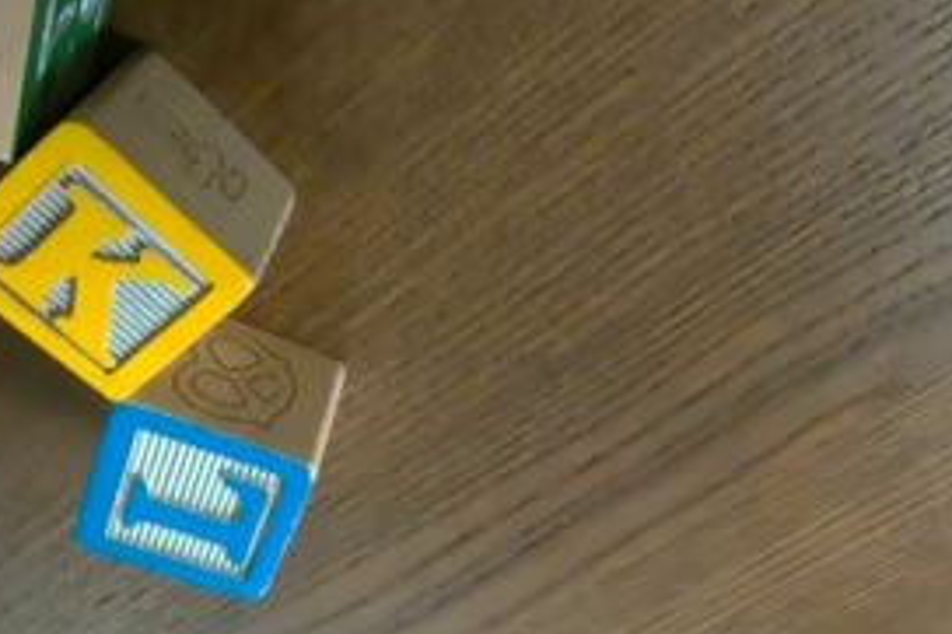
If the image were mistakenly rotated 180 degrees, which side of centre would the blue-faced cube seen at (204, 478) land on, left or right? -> right
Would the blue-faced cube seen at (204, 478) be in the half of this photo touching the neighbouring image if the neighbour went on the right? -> no
